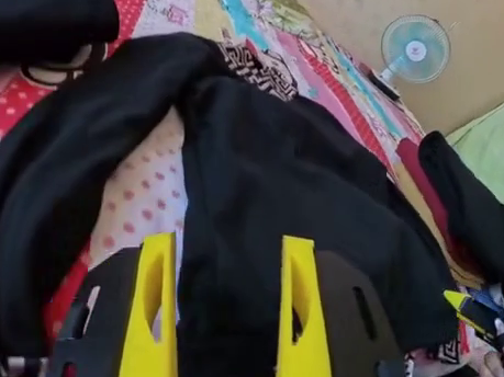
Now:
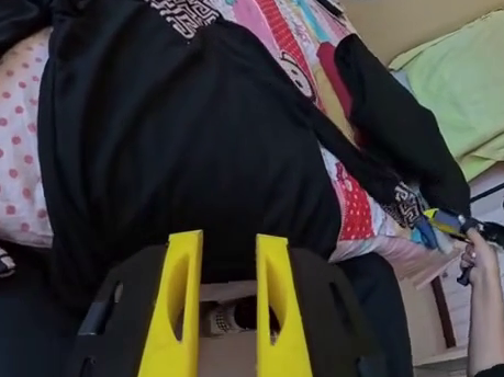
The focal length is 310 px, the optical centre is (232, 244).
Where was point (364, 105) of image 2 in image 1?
[463, 218]
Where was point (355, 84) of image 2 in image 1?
[448, 191]
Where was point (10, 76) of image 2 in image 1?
[128, 198]
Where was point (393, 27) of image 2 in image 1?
[448, 110]
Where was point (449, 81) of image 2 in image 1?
[500, 158]
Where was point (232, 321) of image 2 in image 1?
out of view
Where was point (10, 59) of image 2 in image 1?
[125, 173]
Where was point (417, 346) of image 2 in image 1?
out of view
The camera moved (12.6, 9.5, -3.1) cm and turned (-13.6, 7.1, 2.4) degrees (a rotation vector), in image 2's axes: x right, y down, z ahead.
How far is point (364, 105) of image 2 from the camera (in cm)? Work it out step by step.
Match in image 1: (463, 218)
Lens distortion: too large to triangulate
Estimated depth ~ 62.1 cm
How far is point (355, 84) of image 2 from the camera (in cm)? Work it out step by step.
Match in image 1: (448, 191)
Lens distortion: too large to triangulate
Estimated depth ~ 68.0 cm
